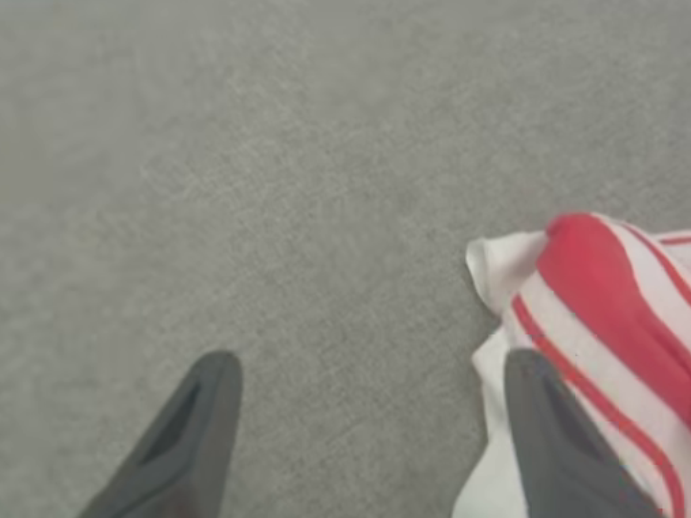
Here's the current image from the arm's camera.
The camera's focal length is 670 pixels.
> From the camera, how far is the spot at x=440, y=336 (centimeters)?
The camera is 19.3 cm from the spot at x=440, y=336.
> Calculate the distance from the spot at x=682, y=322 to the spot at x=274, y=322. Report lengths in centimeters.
~11.7 cm
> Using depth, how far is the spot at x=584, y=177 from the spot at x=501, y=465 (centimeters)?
Around 11.7 cm.
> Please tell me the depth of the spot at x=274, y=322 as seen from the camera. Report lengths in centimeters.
Roughly 19.4 cm from the viewpoint.
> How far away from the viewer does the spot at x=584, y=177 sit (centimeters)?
Looks like 23.3 cm.
